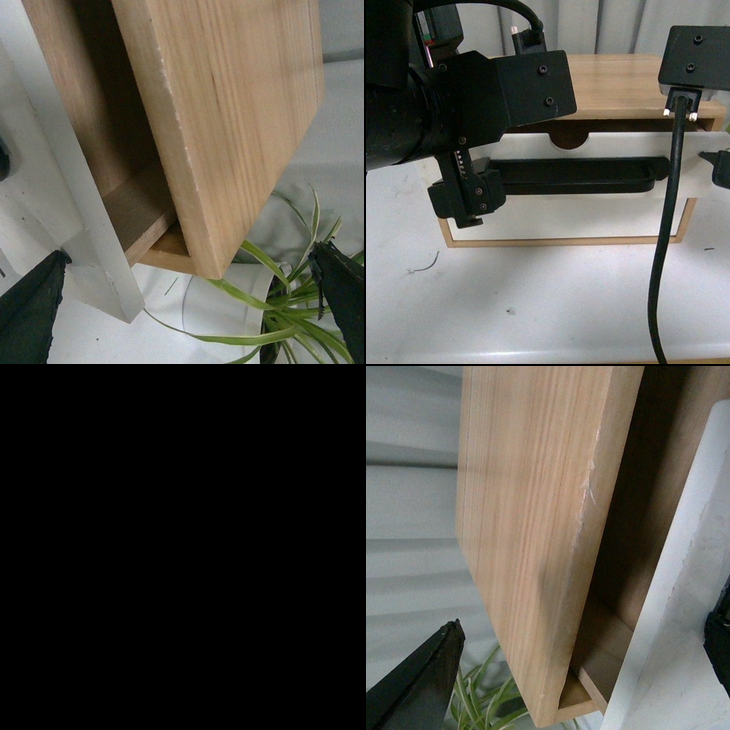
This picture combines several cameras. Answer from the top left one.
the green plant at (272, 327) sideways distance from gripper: 5.8 in to the right.
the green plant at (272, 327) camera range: 15.1 in.
